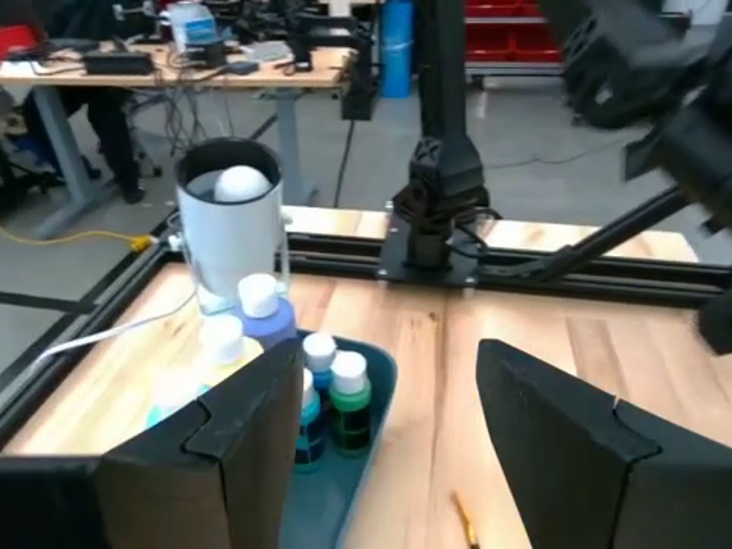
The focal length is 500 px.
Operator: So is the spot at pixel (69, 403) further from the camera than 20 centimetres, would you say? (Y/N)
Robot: Y
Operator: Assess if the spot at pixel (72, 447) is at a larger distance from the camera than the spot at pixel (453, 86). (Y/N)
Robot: N
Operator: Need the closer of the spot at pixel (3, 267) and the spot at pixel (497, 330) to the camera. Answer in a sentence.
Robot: The spot at pixel (497, 330) is nearer the lens.
